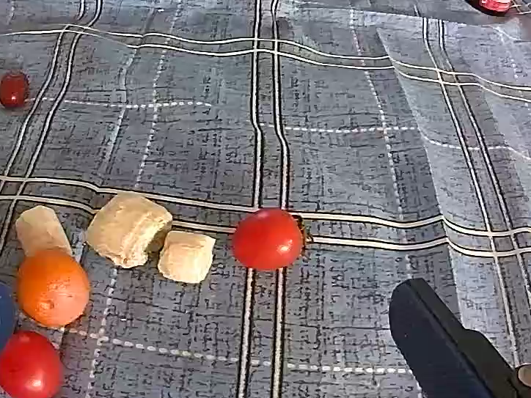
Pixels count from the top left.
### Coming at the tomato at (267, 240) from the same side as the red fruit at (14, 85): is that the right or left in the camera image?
left

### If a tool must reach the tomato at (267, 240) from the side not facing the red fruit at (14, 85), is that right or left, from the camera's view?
right

